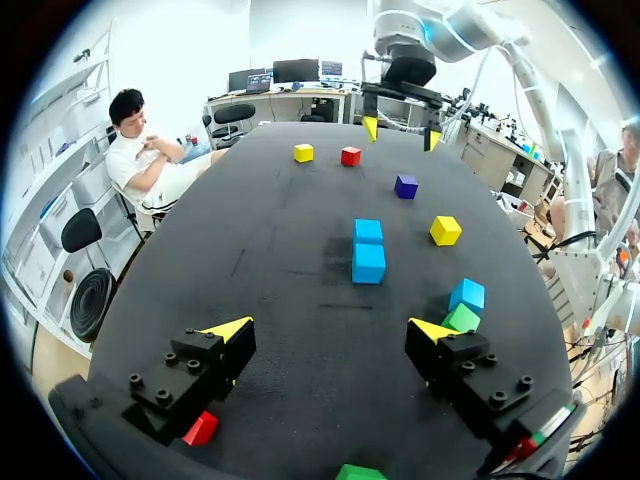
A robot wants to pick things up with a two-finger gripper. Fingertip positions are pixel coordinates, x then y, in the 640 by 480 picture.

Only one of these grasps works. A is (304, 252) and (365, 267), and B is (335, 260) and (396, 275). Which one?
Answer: B

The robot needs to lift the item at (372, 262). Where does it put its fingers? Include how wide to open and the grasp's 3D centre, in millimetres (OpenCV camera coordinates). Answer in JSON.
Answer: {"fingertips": [[342, 266], [389, 269]], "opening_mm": 53, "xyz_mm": [40, 26, 227]}

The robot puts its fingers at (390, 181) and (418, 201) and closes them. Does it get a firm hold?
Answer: Yes

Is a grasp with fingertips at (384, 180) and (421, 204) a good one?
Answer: Yes

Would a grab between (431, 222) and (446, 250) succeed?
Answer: Yes

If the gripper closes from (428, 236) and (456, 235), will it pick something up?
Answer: Yes

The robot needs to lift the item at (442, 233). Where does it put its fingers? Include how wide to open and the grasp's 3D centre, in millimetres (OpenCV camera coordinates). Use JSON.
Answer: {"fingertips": [[433, 218], [458, 255]], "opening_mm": 75, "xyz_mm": [167, -13, 271]}

